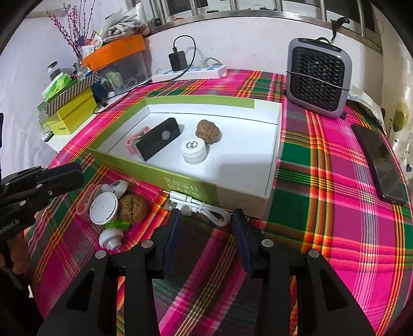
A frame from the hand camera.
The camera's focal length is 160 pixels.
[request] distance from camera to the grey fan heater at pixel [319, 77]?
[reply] Around 17.2 cm.
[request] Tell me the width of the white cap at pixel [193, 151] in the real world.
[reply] Around 2.7 cm.
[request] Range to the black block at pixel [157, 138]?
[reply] Around 19.3 cm.
